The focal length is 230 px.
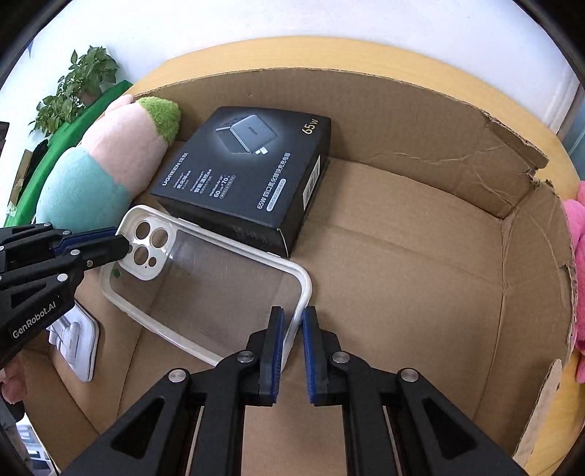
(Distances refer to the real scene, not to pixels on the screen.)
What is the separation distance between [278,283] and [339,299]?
0.04 m

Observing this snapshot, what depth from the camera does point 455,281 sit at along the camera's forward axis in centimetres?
12.0

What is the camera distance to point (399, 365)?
0.11 m

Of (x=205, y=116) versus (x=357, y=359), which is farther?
(x=205, y=116)

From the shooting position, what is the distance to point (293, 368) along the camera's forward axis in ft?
0.38

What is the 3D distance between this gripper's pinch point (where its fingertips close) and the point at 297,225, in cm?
5.4

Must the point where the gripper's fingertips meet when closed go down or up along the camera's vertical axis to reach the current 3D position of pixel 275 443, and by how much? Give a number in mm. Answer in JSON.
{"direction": "down", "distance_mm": 75}

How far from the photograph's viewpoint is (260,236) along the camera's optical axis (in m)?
0.12

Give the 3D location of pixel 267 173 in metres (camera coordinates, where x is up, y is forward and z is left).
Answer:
(0.044, 0.117, 0.014)

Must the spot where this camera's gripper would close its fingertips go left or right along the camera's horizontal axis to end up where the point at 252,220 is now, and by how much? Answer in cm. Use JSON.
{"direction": "left", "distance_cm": 2.1}

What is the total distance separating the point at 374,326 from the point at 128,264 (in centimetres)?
17.7

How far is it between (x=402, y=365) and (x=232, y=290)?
11.2 centimetres

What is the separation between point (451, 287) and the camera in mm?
119

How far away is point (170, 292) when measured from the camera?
13.7 centimetres

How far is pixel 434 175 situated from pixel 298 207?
0.368 feet

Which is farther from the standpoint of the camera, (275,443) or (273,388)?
(275,443)

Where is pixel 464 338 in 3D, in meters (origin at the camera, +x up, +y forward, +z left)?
(-0.054, 0.106, -0.110)

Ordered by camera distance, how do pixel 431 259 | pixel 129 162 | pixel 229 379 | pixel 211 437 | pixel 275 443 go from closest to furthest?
pixel 211 437, pixel 229 379, pixel 275 443, pixel 431 259, pixel 129 162

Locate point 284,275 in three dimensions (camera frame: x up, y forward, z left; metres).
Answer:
(-0.013, 0.136, 0.005)

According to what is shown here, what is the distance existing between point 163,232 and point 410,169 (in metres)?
0.20

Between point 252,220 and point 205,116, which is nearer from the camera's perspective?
point 252,220

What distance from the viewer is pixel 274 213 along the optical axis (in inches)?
4.28

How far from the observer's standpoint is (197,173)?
122 mm

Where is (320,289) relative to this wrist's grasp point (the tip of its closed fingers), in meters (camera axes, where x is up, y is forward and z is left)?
(0.016, 0.002, -0.015)

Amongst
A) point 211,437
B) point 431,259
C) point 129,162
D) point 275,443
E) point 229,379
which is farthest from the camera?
point 129,162

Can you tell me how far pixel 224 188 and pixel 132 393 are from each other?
0.544 ft

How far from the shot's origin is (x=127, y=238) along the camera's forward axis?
0.14 m
